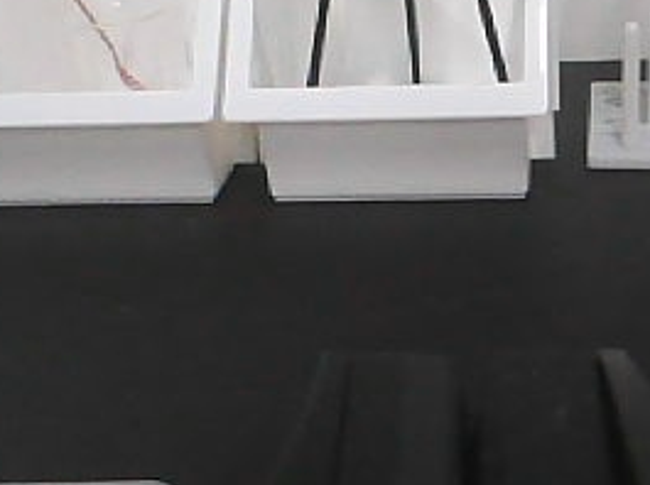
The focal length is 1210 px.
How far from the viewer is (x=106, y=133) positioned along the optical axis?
60.9 cm

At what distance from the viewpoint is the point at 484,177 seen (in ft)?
1.94

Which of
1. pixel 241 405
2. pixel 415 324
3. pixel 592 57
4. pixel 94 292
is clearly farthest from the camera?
pixel 592 57

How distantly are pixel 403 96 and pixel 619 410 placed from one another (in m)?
0.47

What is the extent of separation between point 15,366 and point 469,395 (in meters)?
0.43

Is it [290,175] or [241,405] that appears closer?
[241,405]

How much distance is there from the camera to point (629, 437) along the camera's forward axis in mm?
95

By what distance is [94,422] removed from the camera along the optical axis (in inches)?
18.38

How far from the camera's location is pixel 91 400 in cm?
47.9

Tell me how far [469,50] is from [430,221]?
20.0 cm

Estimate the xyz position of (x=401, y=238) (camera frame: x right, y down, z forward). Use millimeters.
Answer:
(36, -2, 569)

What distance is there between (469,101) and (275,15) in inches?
4.90

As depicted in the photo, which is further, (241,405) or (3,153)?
(3,153)

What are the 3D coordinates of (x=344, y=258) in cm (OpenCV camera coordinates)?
(0.9, 0.7, 55.6)

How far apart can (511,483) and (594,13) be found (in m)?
0.71

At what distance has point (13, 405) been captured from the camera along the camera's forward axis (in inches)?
19.03

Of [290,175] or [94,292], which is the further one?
[290,175]

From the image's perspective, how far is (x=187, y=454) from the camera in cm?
44.1

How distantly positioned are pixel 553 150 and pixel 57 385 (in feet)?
0.90

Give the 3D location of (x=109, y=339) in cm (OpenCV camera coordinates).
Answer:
(-8.6, 3.9, 51.8)

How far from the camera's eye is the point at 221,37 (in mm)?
592

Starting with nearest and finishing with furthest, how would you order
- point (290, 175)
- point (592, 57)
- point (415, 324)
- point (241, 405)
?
point (241, 405)
point (415, 324)
point (290, 175)
point (592, 57)

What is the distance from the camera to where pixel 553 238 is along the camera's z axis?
1.812ft
